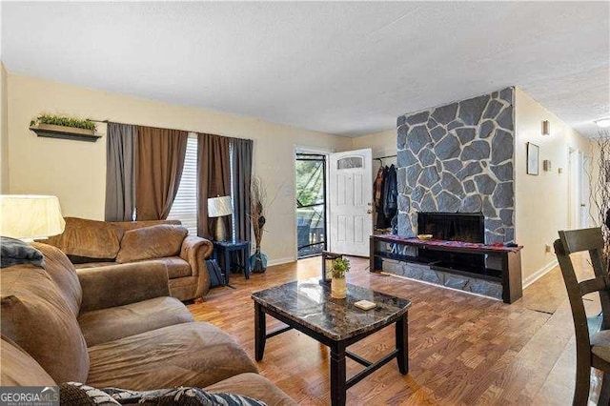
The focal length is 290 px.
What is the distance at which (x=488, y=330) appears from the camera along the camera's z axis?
2.42 m

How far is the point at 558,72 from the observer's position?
9.71ft

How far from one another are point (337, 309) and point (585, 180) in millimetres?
7412

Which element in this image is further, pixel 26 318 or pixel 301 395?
pixel 301 395

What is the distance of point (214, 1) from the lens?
185 centimetres

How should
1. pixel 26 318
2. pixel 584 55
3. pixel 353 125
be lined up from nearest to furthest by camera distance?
pixel 26 318, pixel 584 55, pixel 353 125

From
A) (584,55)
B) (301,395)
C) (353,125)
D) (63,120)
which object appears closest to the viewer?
(301,395)

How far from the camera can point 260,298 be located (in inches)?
76.3

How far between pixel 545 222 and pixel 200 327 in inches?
184

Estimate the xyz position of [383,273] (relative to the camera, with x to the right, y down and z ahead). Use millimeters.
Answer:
(1130, 1006, 4230)

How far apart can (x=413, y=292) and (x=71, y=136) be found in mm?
4172

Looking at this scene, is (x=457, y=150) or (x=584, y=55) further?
(x=457, y=150)

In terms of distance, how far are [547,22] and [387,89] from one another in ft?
4.93

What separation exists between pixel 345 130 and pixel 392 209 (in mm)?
1667

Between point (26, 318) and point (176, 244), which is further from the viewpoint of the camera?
point (176, 244)

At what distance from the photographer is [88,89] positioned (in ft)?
10.8

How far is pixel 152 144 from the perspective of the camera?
3646mm

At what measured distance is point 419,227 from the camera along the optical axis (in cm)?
427

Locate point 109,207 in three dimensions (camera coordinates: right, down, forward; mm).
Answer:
(-2253, 49, 3387)

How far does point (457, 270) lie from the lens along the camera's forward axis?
348cm

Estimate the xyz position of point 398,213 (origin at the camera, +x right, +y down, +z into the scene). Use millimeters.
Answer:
(1457, 170, 4570)

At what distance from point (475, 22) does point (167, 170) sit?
3.51 metres

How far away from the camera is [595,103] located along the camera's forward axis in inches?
156
